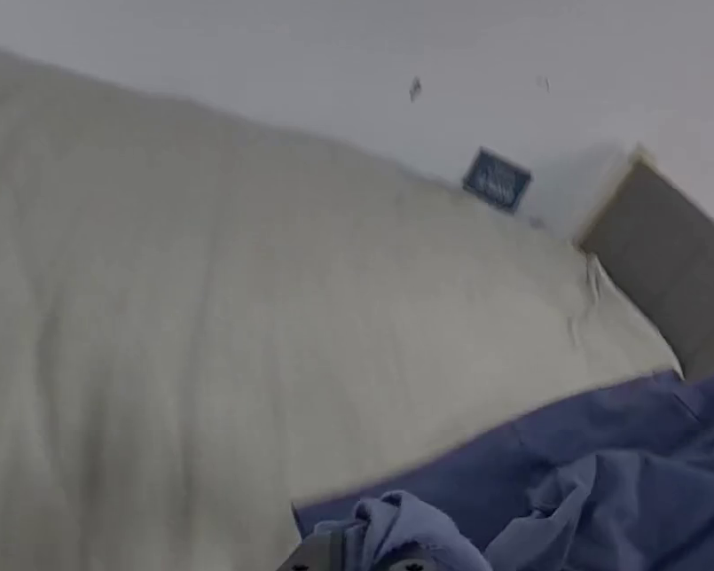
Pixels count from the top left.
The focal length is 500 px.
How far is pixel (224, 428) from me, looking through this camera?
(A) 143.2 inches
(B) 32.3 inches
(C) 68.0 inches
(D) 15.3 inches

D

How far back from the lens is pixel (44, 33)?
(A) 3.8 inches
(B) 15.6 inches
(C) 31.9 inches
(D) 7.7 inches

C

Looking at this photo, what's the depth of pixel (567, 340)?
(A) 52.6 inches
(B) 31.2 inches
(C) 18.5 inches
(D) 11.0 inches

B

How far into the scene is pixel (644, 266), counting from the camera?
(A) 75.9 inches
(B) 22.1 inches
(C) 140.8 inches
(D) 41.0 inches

D

